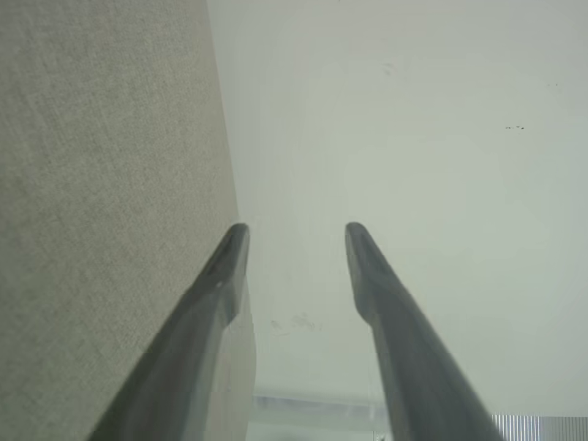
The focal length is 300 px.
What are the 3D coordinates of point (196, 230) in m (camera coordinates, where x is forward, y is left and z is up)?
(0.293, 0.094, -0.010)

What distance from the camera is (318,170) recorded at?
2.098 ft

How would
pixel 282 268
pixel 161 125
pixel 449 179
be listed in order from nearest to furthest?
1. pixel 161 125
2. pixel 449 179
3. pixel 282 268

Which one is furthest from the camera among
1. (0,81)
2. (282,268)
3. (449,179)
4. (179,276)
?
(282,268)

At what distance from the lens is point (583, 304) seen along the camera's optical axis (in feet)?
2.67

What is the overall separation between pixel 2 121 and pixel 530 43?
0.68m

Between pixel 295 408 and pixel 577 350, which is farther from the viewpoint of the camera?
pixel 295 408

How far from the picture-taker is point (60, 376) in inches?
6.05

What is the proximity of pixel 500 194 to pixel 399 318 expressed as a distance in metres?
0.72

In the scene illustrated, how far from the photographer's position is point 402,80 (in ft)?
1.72

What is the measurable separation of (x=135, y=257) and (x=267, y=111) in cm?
44.2

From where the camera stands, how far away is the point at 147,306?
0.22 meters

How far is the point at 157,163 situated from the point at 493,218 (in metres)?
0.73

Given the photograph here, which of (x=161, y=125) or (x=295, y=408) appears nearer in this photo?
(x=161, y=125)

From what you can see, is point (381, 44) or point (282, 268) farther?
point (282, 268)

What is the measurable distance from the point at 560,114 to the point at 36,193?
76.4 cm

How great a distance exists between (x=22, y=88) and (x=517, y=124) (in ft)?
2.32

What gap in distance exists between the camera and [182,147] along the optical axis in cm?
26.0

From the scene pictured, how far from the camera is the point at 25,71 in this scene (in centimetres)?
12.3

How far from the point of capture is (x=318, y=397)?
3.991ft

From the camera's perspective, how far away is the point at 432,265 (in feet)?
2.54

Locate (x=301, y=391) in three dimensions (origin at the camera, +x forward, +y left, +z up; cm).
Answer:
(120.1, -2.7, -68.1)

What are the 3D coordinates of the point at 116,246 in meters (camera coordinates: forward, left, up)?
(0.184, 0.107, -0.016)
